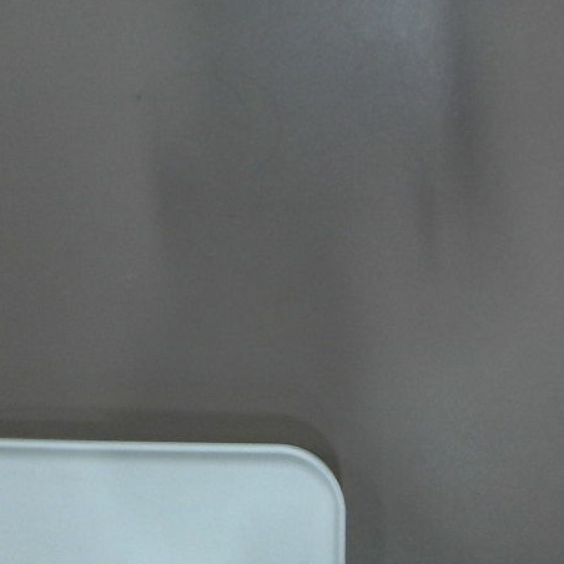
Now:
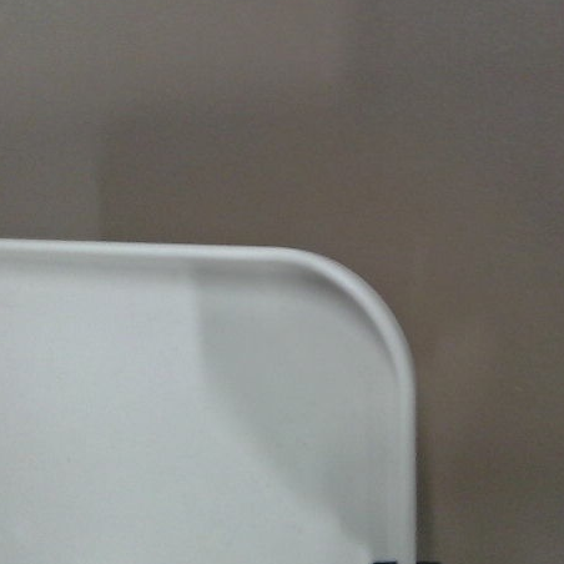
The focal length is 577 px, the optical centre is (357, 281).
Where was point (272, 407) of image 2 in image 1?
out of view
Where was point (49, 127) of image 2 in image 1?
out of view
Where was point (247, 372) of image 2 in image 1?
out of view
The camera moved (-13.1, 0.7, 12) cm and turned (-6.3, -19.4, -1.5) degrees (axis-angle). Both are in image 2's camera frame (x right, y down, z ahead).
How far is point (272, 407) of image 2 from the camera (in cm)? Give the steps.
In image 1: out of view, so can't triangulate
Depth by eye ≈ 22.0 cm
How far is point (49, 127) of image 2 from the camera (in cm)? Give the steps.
In image 1: out of view, so can't triangulate
Depth by eye ≈ 30.2 cm
